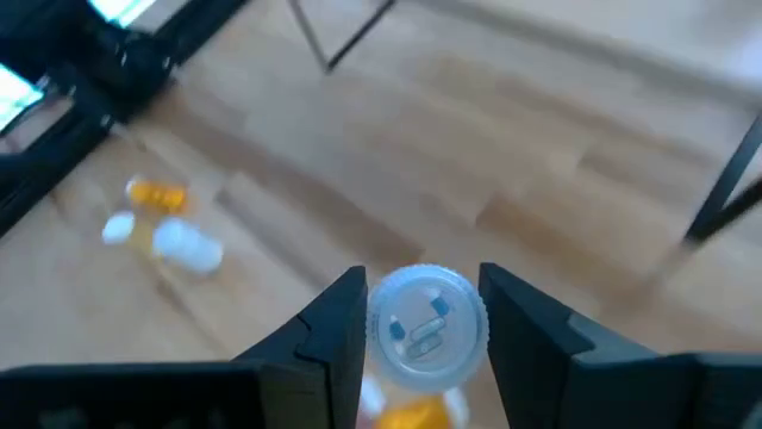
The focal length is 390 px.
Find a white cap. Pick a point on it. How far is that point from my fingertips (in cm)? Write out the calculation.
Where the fingertips would meet: at (426, 280), depth ≈ 10.9 cm
White cap: at (120, 225), depth ≈ 35.4 cm
Ahead = object depth − fingertip depth = 35.4 − 10.9 = 24.5 cm
Right of the fingertips ≈ -25.9 cm
Down from the fingertips ≈ -0.8 cm
Straight-line distance = √(ahead² + right² + down²) = √(24.5² + (-25.9)² + (-0.8)²) = 35.7 cm
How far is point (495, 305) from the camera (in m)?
0.09
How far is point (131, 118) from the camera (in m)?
0.52
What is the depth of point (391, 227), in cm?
35.7
